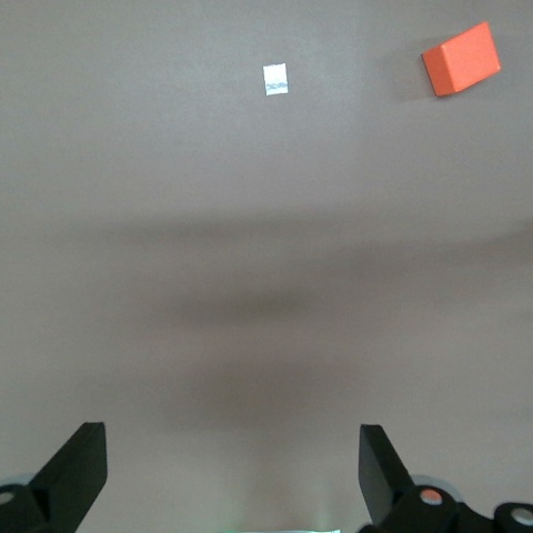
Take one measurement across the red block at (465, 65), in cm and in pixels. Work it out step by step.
True size ≈ 5.0 cm
Edge pixels: (452, 38), (474, 84)
Size in pixels = √((474 − 452)² + (84 − 38)²) = 51 px
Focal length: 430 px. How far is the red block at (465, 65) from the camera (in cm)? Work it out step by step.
Distance = focal length × true size / size in pixels = 430 × 5.0 / 51 = 42.2 cm
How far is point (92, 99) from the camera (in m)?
0.465
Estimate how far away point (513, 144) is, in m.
0.497
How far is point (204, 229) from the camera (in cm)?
51.2
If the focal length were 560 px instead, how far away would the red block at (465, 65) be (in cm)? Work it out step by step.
Distance = focal length × true size / size in pixels = 560 × 5.0 / 51 = 54.9 cm
